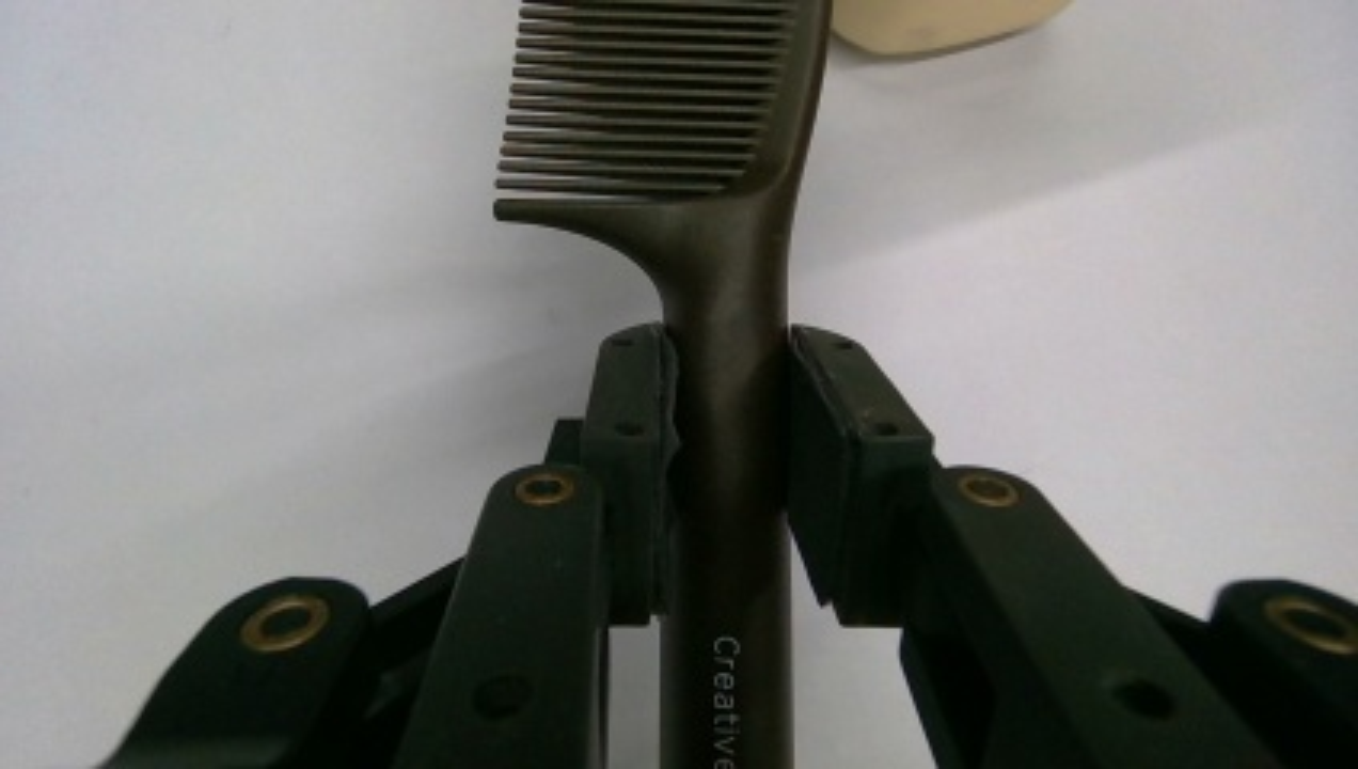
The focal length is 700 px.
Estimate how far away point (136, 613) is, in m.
0.121
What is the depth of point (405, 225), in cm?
15.0
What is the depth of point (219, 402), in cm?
13.3
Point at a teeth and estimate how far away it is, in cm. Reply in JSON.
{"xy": [642, 94], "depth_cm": 9.5}
